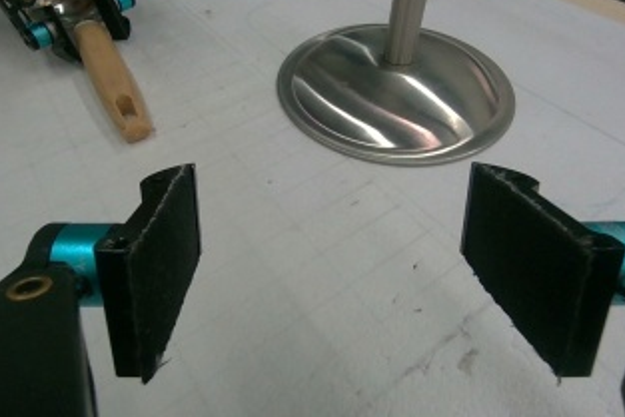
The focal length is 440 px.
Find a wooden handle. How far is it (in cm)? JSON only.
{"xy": [114, 84], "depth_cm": 25.7}
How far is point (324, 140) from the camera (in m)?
0.241
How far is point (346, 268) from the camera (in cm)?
18.8
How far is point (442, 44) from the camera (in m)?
0.298
